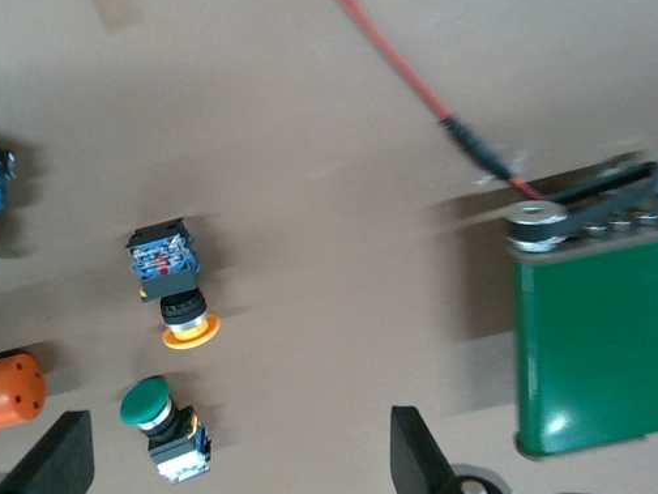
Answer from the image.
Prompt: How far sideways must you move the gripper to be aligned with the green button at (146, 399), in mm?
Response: Probably 82 mm left.

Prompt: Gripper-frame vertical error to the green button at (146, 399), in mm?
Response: Go 76 mm down.

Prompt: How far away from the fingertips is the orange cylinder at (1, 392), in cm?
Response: About 23.9 cm straight-line.

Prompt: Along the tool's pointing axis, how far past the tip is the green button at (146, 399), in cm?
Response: 18.7 cm ahead.

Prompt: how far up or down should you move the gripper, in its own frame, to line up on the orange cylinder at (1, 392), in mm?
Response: Go 59 mm down.

